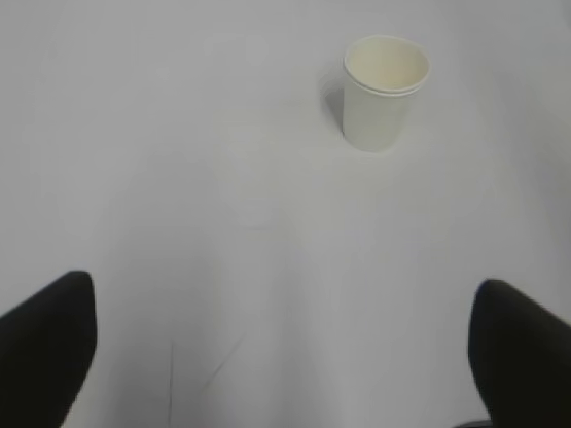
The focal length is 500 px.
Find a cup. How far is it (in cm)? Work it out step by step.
Pixel: (387, 68)
Edge pixels: (349, 140), (400, 38)
Apparent span = √((400 - 349)² + (140 - 38)²) = 114 px
Real span ≈ 10.2 cm
Depth = focal length × real span / apparent span = 500 × 10.2 / 114 = 44.7 cm
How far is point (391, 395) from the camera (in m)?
0.326
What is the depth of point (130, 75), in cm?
53.0
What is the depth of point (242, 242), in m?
0.398
